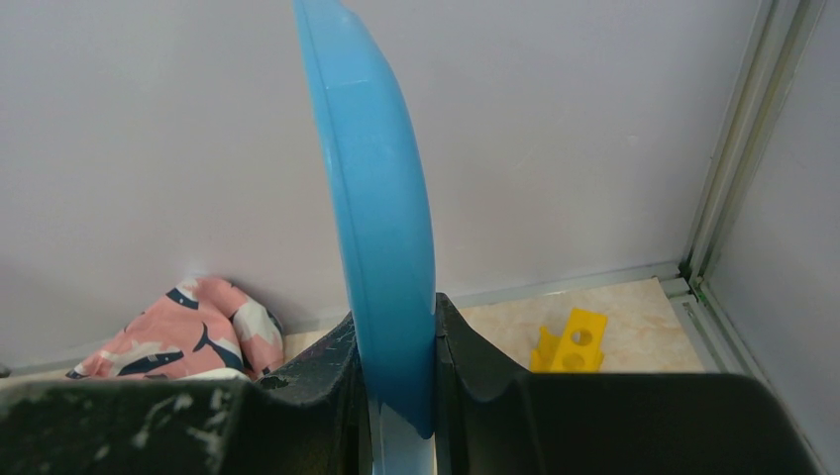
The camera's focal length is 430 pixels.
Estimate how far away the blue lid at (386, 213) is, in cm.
9.2
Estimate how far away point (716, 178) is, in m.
0.505
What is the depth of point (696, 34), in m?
0.404
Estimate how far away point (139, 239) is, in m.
0.566
